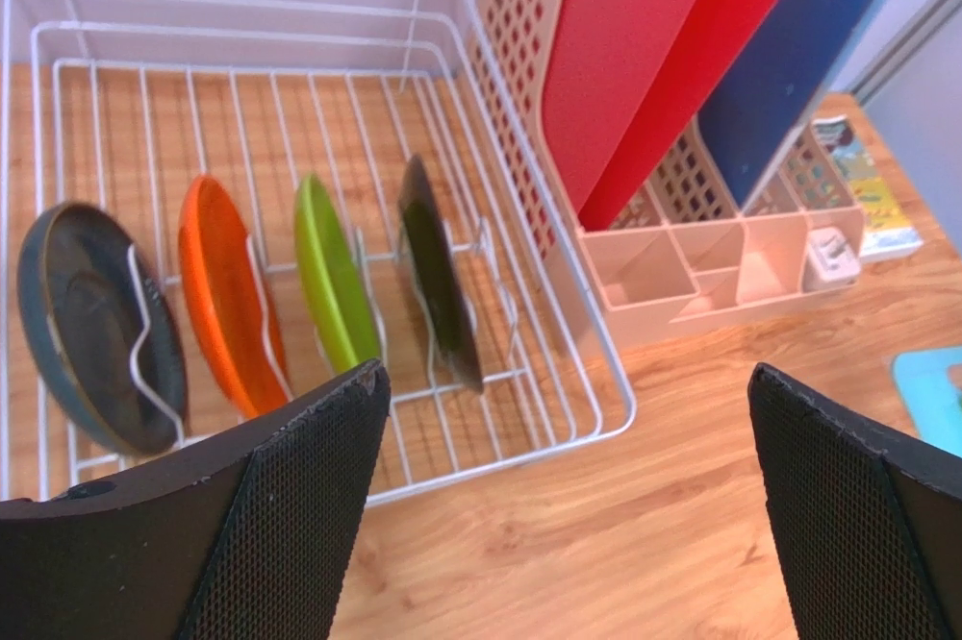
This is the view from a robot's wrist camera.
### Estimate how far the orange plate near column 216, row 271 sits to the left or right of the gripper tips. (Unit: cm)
Left: 17.2 cm

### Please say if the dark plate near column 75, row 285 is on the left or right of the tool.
Left

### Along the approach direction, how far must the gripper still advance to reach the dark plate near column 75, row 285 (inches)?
4.3 in

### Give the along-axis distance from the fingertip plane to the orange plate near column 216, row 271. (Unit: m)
0.122 m

